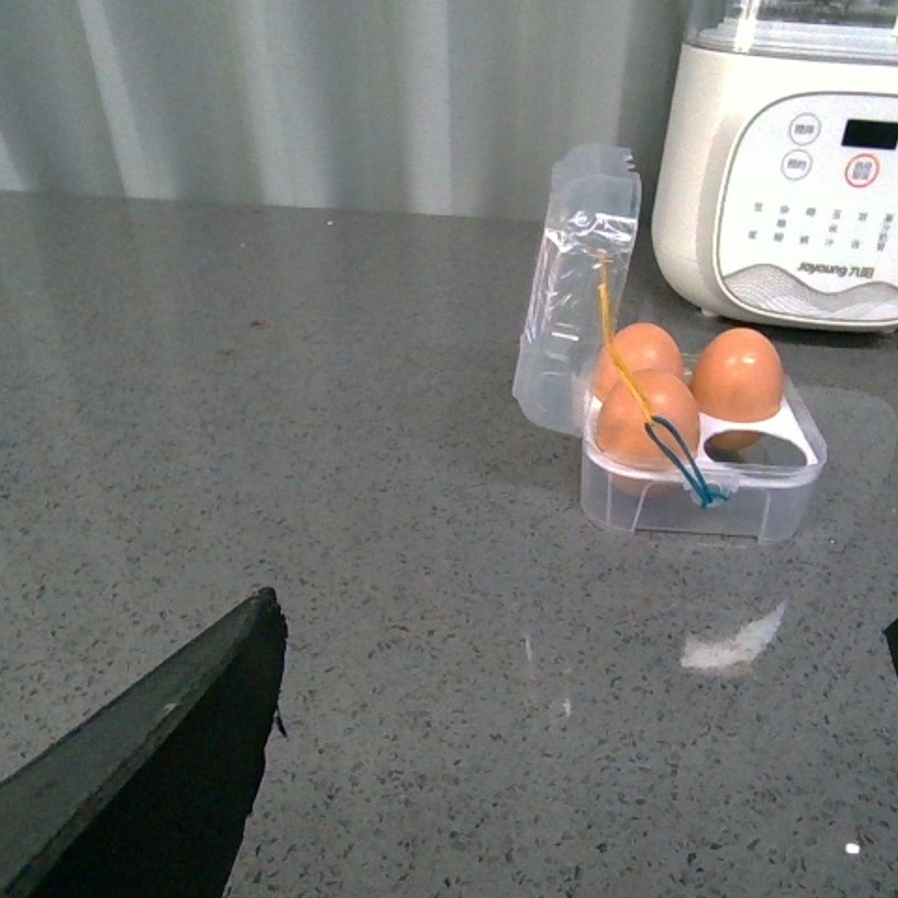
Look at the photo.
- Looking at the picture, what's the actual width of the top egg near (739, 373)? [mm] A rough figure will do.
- 40 mm.
